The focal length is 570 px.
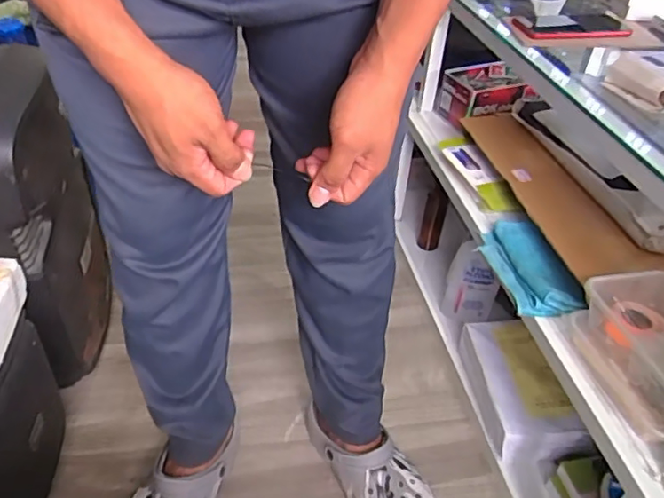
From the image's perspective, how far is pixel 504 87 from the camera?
41.78 inches

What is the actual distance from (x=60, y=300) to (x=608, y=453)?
0.729 metres

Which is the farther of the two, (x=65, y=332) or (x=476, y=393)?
(x=476, y=393)

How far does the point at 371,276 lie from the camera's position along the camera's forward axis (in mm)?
701

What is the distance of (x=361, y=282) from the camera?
697 mm

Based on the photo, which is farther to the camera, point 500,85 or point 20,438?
point 500,85

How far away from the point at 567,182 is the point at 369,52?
1.694 ft

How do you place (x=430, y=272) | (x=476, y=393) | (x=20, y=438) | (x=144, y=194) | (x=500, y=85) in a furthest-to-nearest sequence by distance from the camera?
(x=430, y=272) > (x=500, y=85) > (x=476, y=393) > (x=20, y=438) > (x=144, y=194)

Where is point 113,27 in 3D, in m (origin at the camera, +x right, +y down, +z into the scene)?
(-0.157, -0.160, 0.389)

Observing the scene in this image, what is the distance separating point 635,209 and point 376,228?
0.375m

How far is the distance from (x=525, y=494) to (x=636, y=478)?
0.971 ft

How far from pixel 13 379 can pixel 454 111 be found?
837 millimetres

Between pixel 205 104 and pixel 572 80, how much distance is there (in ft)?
3.388

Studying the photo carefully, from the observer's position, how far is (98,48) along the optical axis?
1.274 ft

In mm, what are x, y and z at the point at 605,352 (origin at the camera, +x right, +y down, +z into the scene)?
(308, 115, 661)

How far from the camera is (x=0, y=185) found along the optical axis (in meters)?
0.646

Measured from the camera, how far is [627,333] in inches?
25.58

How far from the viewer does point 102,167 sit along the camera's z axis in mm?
509

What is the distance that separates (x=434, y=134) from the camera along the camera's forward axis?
1057 mm

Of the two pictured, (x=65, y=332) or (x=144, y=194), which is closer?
(x=144, y=194)

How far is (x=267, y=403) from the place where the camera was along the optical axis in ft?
3.344

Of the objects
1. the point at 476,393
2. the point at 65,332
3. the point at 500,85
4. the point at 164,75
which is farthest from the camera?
the point at 500,85

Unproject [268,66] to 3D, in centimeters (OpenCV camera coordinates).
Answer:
(-6.4, -18.5, 55.5)
